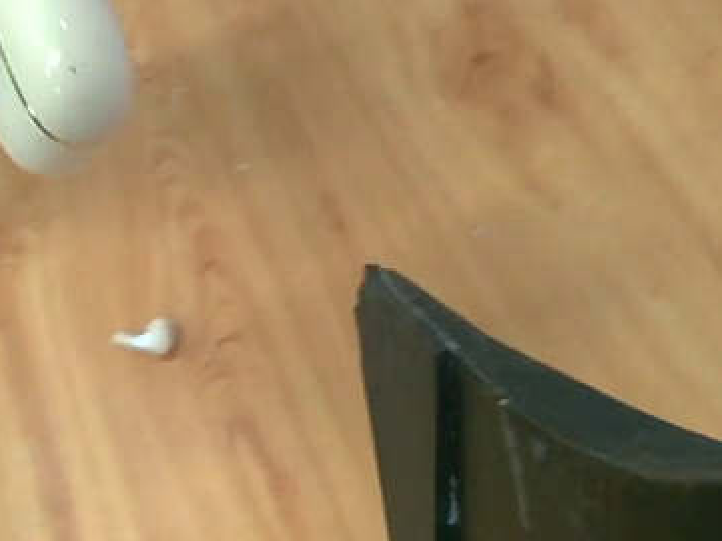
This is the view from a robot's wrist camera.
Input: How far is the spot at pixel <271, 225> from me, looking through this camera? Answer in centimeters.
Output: 44.3
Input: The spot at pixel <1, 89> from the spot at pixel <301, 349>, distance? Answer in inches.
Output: 10.7
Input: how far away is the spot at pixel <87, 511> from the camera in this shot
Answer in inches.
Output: 15.5
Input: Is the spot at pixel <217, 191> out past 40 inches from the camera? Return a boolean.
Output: False
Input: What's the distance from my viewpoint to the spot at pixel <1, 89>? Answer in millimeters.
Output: 157
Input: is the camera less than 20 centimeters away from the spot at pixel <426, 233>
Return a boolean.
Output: False
